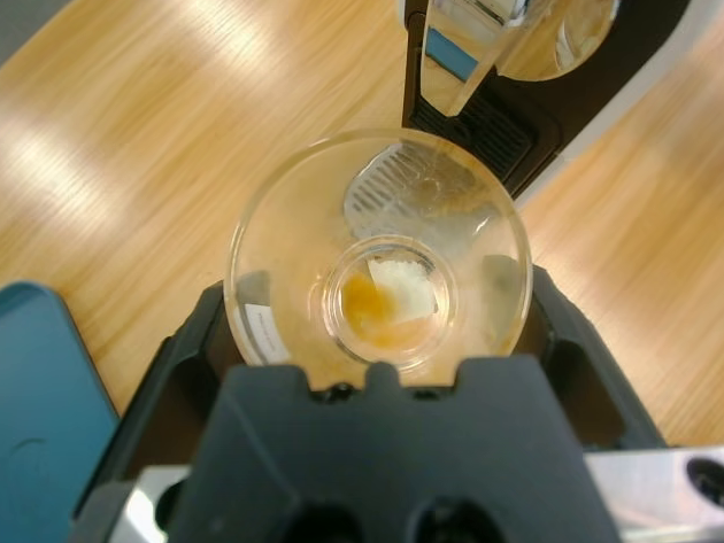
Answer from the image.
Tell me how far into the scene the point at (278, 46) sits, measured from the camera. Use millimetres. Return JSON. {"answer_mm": 287}
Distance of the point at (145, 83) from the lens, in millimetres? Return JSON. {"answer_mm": 286}
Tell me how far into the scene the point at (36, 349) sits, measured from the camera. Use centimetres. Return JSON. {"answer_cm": 25.1}
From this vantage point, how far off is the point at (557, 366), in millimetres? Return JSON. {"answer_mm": 82}
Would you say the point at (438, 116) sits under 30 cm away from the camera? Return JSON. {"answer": true}
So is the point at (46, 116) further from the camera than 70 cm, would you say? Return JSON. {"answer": false}
